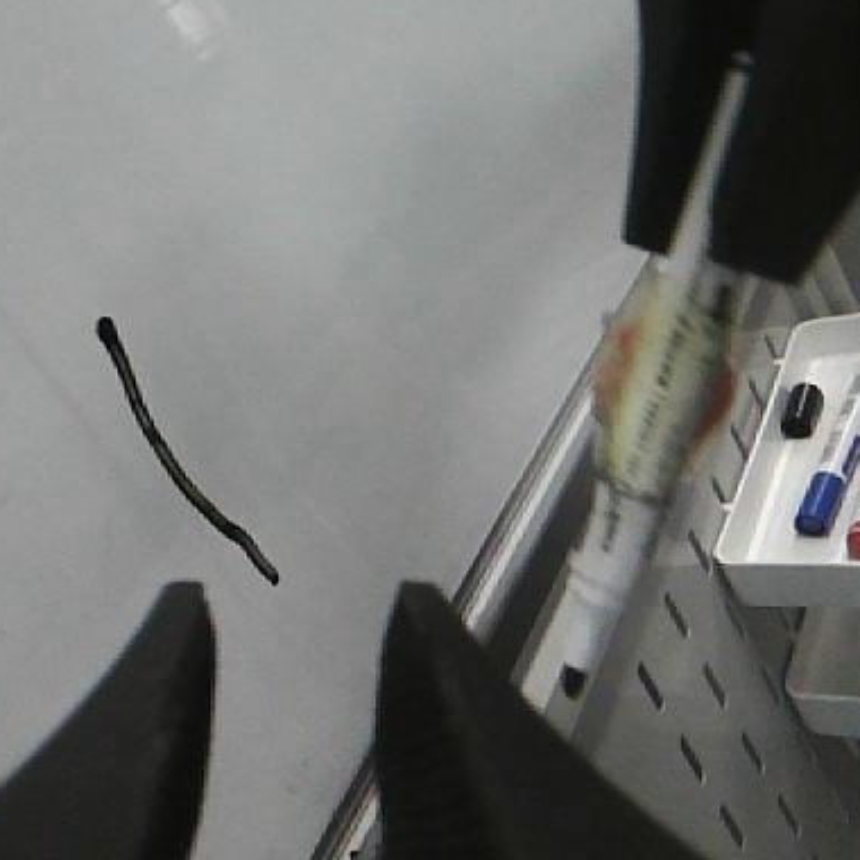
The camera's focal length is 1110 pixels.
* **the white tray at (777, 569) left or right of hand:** Right
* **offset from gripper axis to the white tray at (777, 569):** 22 centimetres to the right, 20 centimetres down
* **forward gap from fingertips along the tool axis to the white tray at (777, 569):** 33 centimetres
